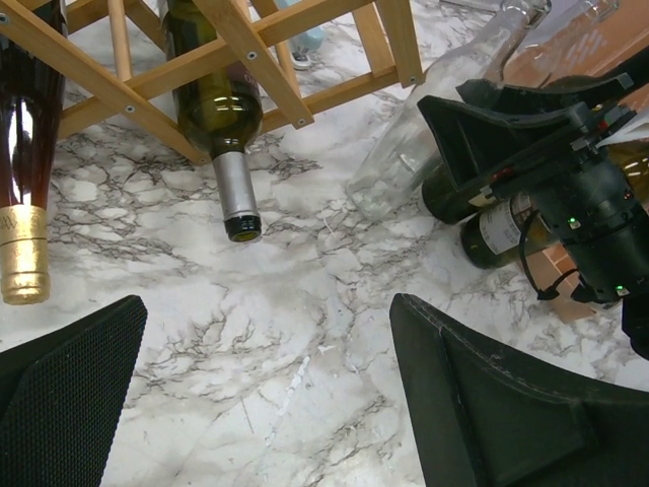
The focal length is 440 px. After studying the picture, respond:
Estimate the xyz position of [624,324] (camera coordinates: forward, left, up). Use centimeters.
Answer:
(34.8, -22.6, -6.1)

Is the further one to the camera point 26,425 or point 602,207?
point 602,207

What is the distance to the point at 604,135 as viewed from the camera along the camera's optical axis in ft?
0.97

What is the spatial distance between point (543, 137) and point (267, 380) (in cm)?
28.7

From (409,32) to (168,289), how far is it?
28.4cm

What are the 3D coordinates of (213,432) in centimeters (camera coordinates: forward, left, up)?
(34.8, 9.1, -15.4)

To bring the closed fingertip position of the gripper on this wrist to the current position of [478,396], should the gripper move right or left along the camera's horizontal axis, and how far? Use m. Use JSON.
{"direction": "right", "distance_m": 0.050}

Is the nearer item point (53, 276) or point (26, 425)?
point (26, 425)

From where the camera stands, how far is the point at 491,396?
0.273ft

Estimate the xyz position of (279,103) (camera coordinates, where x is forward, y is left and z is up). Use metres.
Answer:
(0.375, 0.039, 0.119)

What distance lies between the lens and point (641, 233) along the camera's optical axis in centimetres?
31.8

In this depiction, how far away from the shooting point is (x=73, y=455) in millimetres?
94

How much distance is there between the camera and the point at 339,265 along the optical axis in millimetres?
473

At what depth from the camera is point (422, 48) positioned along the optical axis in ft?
2.35

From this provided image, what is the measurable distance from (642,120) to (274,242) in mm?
303

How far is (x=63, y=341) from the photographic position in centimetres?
9.4

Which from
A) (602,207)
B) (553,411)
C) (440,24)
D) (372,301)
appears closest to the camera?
(553,411)

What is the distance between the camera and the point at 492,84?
0.36 m

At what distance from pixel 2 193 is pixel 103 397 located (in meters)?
0.24

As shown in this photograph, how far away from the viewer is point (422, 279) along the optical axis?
0.52 meters

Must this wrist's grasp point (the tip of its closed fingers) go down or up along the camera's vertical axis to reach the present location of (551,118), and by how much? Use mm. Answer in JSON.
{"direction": "up", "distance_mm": 100}

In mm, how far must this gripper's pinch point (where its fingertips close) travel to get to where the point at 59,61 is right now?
237

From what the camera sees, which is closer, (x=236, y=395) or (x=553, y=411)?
(x=553, y=411)

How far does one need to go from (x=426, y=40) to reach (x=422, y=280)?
1.417ft

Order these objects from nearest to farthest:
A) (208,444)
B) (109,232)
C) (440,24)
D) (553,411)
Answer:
(553,411) → (208,444) → (109,232) → (440,24)

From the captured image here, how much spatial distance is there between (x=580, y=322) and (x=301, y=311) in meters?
0.43

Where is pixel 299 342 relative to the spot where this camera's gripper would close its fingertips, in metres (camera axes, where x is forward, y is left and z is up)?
(0.268, 0.005, -0.073)
